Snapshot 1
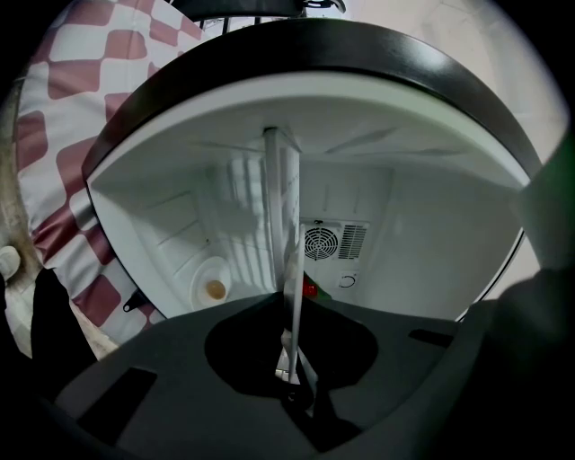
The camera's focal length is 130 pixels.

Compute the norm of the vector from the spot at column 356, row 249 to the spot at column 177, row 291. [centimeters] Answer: 36.9 cm
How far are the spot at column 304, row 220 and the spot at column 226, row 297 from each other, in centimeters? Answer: 30.2 cm
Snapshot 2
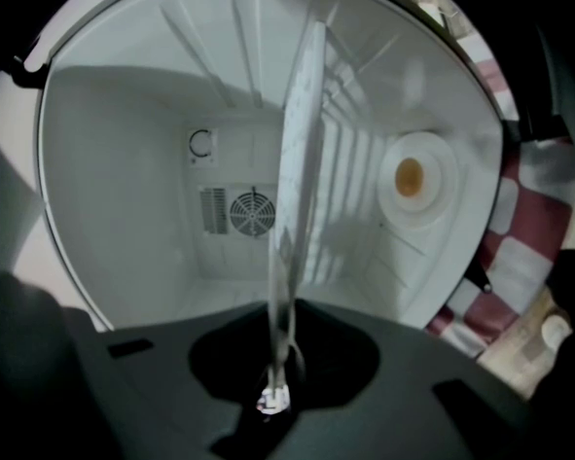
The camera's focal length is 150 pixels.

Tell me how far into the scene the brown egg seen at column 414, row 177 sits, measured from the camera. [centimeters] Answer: 16.6 cm
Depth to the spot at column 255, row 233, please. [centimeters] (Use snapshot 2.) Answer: 26.8 cm
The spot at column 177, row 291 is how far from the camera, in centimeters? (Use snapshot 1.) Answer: 19.5 cm
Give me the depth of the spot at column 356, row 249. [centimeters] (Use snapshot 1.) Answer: 27.8 cm
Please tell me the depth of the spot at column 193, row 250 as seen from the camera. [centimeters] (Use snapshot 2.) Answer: 27.3 cm
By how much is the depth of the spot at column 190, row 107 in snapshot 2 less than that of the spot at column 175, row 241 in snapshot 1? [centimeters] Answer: 4.8 cm
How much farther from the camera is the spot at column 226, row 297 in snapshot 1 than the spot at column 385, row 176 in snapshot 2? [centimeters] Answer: 10.8 cm
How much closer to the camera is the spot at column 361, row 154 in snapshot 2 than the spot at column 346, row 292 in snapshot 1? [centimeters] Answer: 10.5 cm
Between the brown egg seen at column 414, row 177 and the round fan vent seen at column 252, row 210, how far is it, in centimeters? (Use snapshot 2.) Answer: 25.8 cm
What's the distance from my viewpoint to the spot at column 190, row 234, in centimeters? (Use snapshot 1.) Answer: 23.2 cm
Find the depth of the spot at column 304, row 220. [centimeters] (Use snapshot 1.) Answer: 26.1 cm
